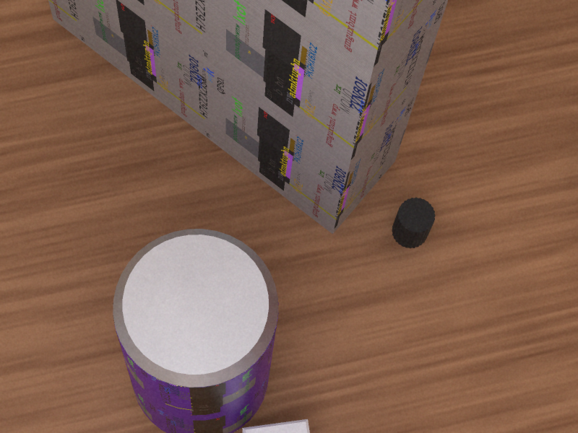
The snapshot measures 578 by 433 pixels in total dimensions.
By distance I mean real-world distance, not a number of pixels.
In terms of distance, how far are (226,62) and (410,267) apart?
0.15 metres

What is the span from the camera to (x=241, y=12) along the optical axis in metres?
0.50

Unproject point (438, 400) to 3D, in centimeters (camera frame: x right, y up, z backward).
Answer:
(7.3, -9.0, -60.4)

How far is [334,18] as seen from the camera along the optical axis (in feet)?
1.48

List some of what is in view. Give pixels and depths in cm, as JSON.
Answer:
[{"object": "cap", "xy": [413, 222], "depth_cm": 61.1}]

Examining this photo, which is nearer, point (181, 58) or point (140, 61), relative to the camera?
point (181, 58)

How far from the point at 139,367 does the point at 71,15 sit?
23.5 centimetres

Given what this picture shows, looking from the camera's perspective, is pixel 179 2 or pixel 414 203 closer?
pixel 179 2

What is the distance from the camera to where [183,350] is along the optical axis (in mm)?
482

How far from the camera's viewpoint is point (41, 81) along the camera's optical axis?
65.5 centimetres

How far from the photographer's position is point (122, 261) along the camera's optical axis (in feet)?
2.04

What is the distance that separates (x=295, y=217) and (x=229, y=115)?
0.225 feet

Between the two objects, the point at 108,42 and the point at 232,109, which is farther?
the point at 108,42

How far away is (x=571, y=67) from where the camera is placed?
67.4 cm

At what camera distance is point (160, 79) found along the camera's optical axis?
0.63 m

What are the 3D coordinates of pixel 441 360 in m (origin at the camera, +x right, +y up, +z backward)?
(0.076, -0.071, -0.612)

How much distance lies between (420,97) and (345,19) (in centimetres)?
22.2

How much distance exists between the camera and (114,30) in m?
0.62
